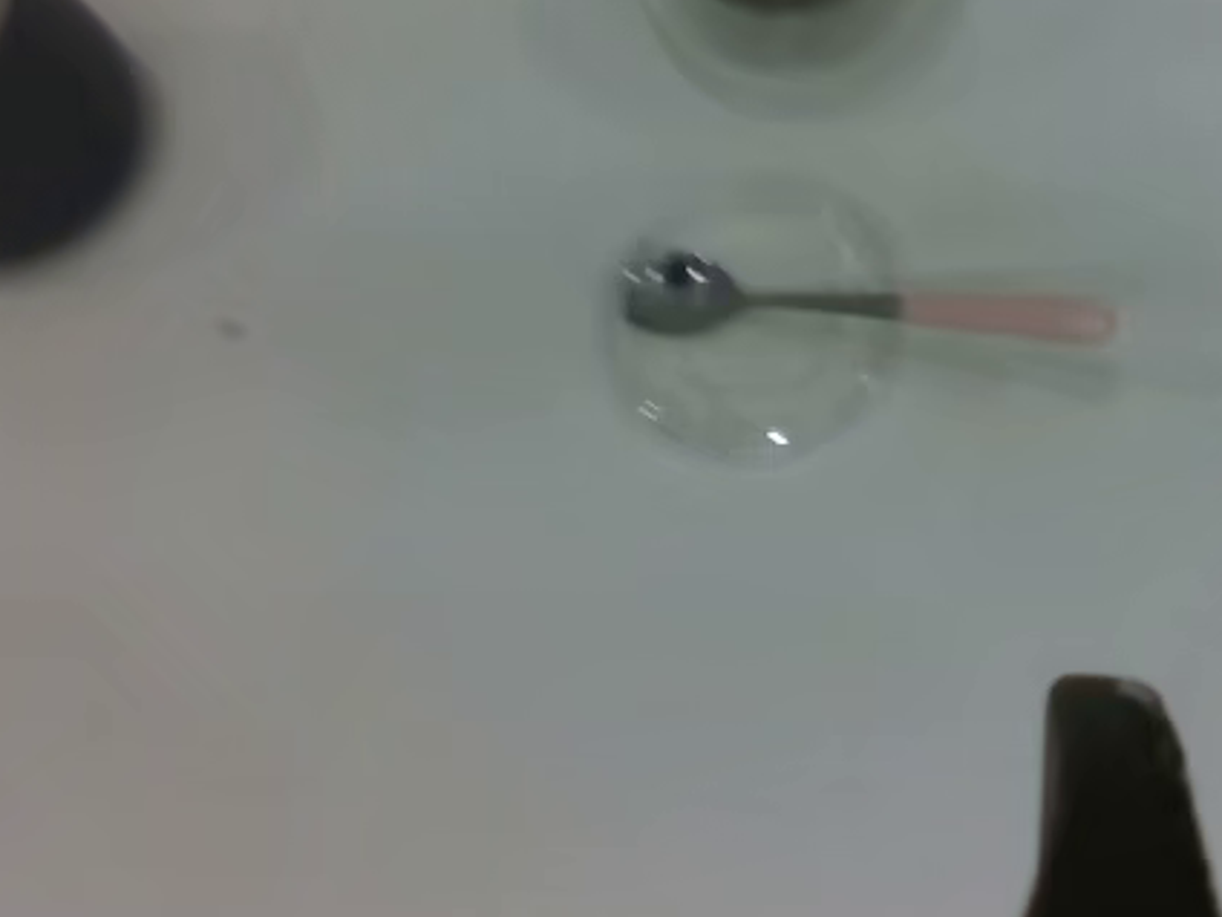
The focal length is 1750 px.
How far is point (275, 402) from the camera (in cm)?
52.4
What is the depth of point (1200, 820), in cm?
44.1
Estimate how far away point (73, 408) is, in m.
0.531
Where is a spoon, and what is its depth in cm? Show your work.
Pixel: (678, 292)
Endpoints: (623, 291), (1104, 304)
Span in the image = √((1104 − 623)² + (304 − 291)²) = 481 px
Physical span ≈ 14.1 cm
Depth = focal length × physical span / span in the image = 1750 × 14.1 / 481 = 51.3 cm
